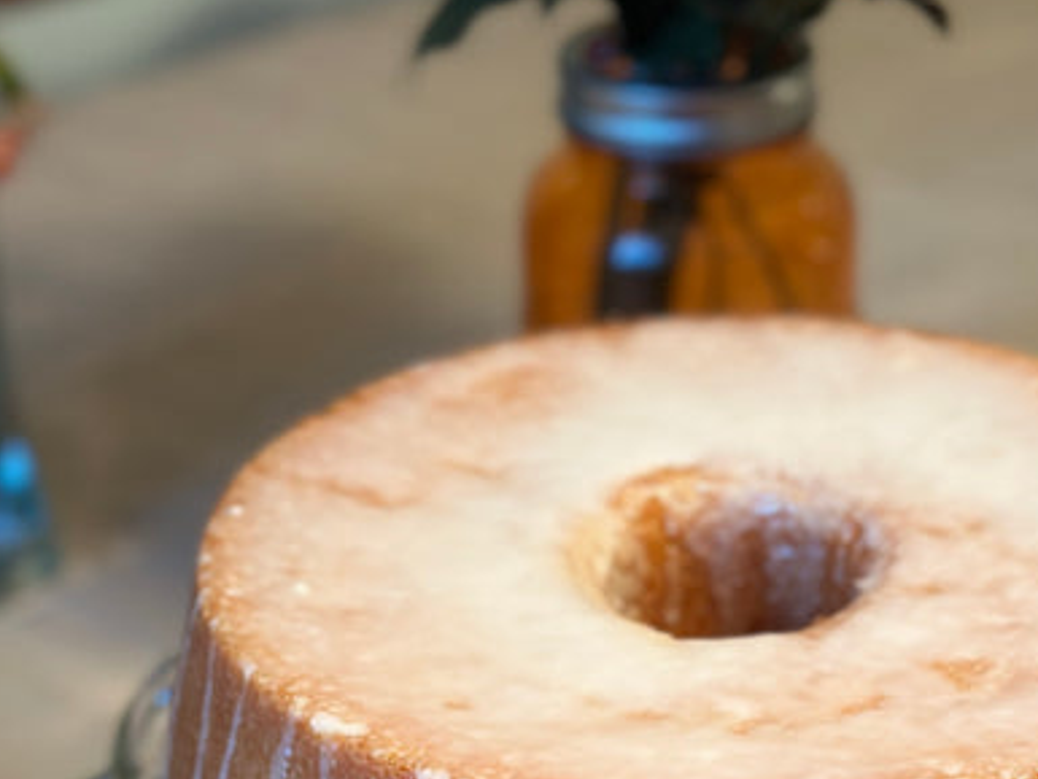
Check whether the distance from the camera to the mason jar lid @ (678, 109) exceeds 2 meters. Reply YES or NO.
NO

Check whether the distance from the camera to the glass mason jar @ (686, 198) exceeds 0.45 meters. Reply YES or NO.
YES

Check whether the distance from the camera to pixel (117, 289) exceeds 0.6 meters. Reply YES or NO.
YES

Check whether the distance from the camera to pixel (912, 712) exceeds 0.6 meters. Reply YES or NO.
YES

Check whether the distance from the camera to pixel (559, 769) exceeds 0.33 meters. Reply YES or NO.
YES

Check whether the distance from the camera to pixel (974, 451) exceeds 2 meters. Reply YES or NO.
NO

